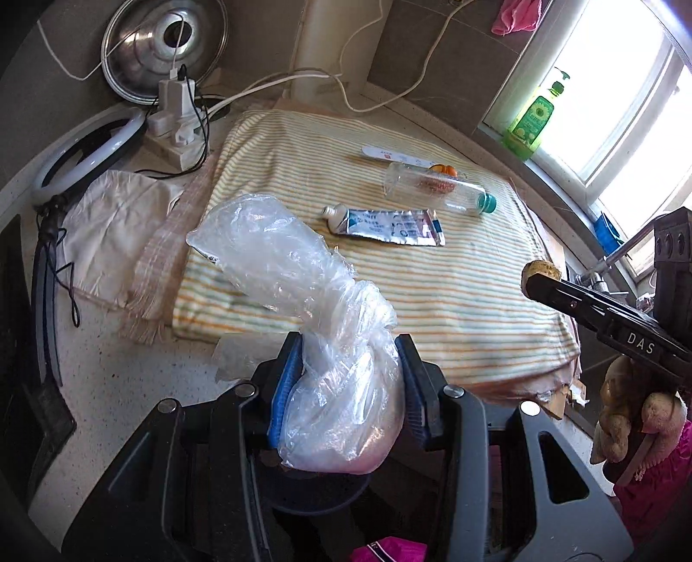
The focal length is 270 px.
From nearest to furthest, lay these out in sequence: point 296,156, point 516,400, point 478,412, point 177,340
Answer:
1. point 478,412
2. point 177,340
3. point 516,400
4. point 296,156

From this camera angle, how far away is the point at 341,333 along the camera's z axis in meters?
0.10

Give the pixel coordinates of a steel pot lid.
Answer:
[143, 48]

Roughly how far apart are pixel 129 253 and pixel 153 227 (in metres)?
0.04

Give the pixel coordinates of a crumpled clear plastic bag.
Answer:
[277,255]

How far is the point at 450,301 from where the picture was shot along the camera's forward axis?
284 millimetres

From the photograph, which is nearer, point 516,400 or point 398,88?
point 516,400

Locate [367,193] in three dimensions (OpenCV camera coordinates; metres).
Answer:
(0.028, -0.111, 0.355)

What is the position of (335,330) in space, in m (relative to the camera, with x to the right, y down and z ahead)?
(-0.004, 0.020, 0.096)

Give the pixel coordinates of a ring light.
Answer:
(87,151)

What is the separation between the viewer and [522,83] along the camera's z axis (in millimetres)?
462

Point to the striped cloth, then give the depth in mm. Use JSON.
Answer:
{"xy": [433, 294], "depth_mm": 285}

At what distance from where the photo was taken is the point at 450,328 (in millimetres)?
263

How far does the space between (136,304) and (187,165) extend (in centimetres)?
21.1

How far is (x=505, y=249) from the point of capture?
37.2 cm

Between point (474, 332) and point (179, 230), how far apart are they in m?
0.34

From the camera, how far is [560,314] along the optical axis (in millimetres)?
322

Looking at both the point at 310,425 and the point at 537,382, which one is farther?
the point at 537,382

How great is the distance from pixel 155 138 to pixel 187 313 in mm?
302

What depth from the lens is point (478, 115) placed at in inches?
20.27

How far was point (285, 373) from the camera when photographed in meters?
0.08
